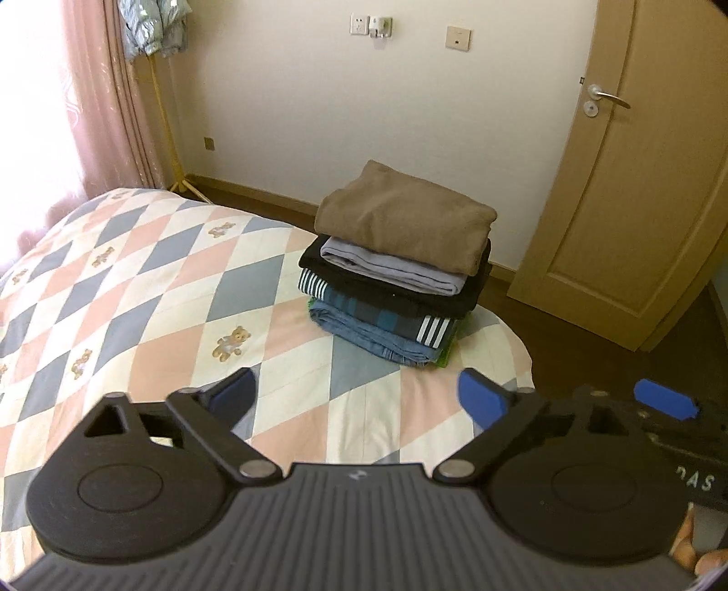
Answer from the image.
Query: Is the distance from the camera to the door at [636, 203] greater than the distance to the bedspread at [151, 282]?
(a) No
(b) Yes
Result: (b)
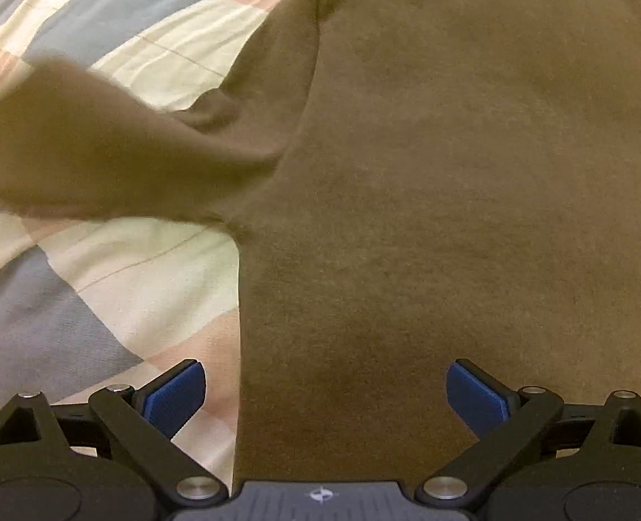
Query: Is the distance from the camera to pixel [239, 441] greater than the distance to the patchwork quilt at [76, 6]?
(a) Yes
(b) No
Result: (b)
